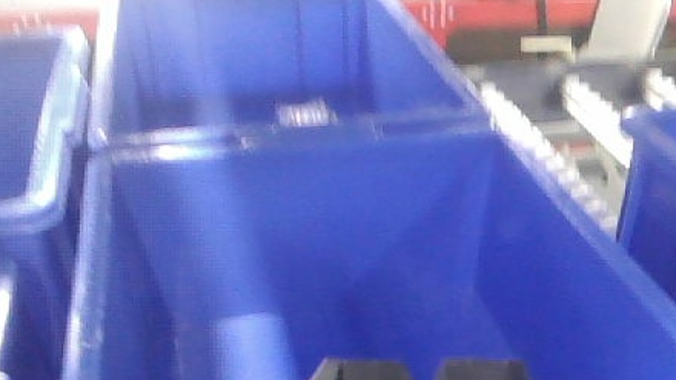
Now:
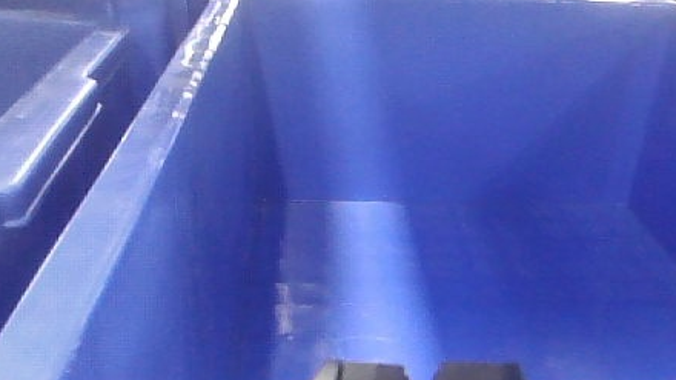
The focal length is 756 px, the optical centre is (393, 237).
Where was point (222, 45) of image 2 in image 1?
[107, 287]
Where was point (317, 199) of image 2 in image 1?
[204, 322]
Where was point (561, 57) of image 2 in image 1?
[406, 183]
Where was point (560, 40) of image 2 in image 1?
[403, 171]
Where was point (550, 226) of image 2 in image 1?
[412, 322]
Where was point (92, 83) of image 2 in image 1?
[3, 377]
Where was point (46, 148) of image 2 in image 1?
out of view
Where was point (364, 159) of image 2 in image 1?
[243, 284]
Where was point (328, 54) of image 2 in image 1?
[198, 208]
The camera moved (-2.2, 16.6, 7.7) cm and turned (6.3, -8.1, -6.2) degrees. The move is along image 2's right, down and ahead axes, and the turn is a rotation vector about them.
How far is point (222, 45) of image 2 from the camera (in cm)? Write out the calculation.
In image 1: (107, 287)
Lens distortion: small
With the camera's turn undone = (107, 287) rotated by (-6.3, 8.1, 6.2) degrees = (213, 343)
Parallax in y = 343 − 45 = 298 px
Pixels from centre = 343 − 237 = 106 px
Depth = (focal length × move down − pixels from centre × move ahead) / parallax = (756 × 16.6 − 106 × 7.7) / 298 = (12549.6 − 816.2) / 298 = 11733.4 / 298 = 39.4 cm
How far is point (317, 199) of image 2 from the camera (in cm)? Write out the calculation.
In image 1: (204, 322)
Lens distortion: small
With the camera's turn undone = (204, 322) rotated by (-6.3, 8.1, 6.2) degrees = (300, 389)
Parallax in y = 389 − 199 = 190 px
Pixels from centre = 389 − 237 = 152 px
Depth = (focal length × move down − pixels from centre × move ahead) / parallax = (756 × 16.6 − 152 × 7.7) / 190 = (12549.6 − 1170.4) / 190 = 11379.2 / 190 = 59.9 cm
